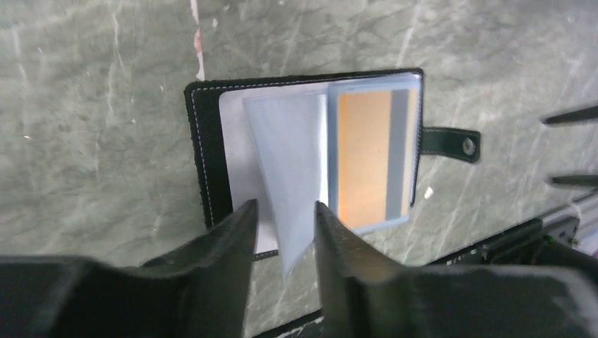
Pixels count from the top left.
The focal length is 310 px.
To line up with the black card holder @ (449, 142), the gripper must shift right.
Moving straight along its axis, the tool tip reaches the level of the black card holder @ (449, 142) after 63 millimeters.
